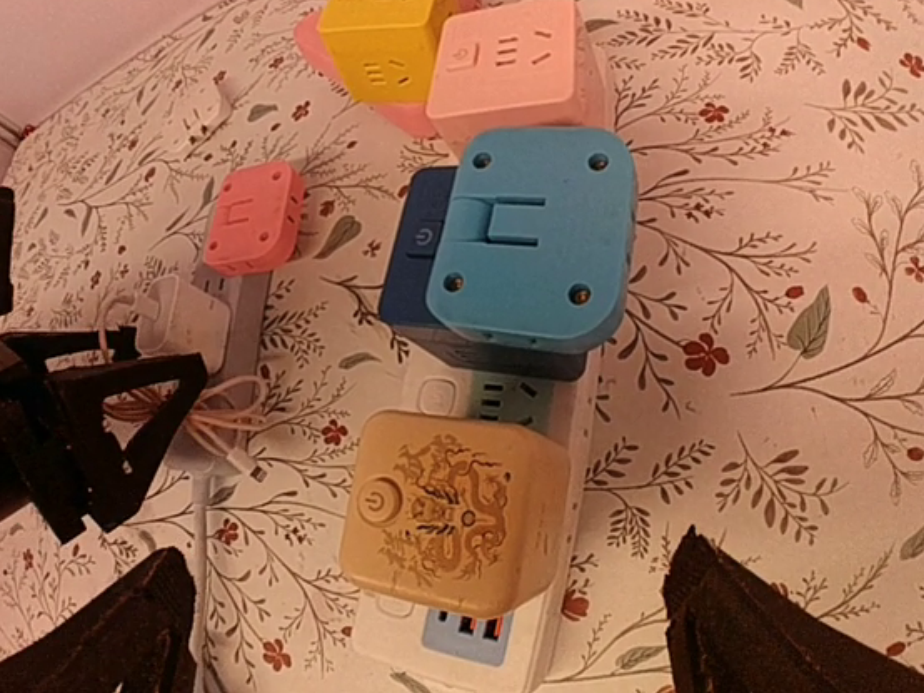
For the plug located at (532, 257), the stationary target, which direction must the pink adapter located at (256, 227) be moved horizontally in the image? Right
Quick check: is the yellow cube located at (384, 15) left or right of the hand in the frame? Left
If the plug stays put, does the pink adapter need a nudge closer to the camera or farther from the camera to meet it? Closer
